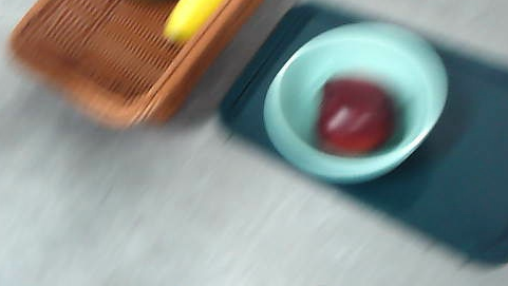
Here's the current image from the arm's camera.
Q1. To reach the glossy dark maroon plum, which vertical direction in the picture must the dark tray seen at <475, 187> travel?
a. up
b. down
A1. a

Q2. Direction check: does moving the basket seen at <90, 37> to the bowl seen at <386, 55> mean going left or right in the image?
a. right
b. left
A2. a

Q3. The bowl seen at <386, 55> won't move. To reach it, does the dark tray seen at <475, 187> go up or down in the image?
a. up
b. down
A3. a

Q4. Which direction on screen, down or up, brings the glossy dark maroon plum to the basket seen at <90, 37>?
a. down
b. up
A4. b

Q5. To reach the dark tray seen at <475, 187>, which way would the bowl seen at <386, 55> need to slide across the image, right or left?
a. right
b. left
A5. a

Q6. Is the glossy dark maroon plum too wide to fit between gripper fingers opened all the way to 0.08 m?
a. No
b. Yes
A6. a

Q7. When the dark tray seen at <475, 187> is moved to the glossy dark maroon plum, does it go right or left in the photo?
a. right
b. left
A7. b

